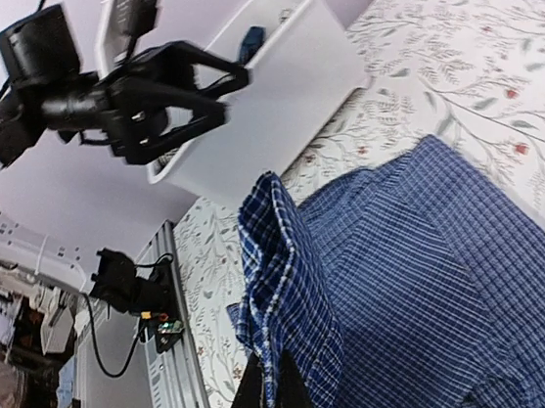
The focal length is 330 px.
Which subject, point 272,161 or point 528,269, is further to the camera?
point 272,161

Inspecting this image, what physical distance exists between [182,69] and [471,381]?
35.7 centimetres

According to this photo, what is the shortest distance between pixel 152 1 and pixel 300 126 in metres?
0.275

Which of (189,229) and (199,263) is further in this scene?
(189,229)

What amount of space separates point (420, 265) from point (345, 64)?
0.951 feet

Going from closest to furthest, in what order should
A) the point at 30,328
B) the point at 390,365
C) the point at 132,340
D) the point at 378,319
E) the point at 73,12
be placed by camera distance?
the point at 390,365
the point at 378,319
the point at 73,12
the point at 132,340
the point at 30,328

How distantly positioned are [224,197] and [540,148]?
39.2cm

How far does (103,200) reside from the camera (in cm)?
66.7

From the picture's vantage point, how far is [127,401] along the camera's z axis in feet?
1.722

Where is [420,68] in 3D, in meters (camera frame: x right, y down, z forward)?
(0.204, -0.185, 0.402)

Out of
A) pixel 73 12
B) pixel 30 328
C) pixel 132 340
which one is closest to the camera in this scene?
pixel 73 12

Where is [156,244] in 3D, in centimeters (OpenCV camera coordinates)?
(-26.8, 9.4, 73.4)

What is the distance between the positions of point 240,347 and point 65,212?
1.682 feet

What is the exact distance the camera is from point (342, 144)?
0.448m

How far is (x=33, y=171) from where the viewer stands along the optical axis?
57.1cm

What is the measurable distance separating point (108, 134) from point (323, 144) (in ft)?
1.049

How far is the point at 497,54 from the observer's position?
12.43 inches

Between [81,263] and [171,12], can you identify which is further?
[171,12]

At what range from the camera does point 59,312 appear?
3.852ft

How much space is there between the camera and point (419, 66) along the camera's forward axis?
406mm

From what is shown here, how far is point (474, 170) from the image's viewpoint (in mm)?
271

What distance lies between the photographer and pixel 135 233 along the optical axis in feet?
2.434

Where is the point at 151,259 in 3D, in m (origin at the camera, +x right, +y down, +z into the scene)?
(-0.271, 0.126, 0.709)
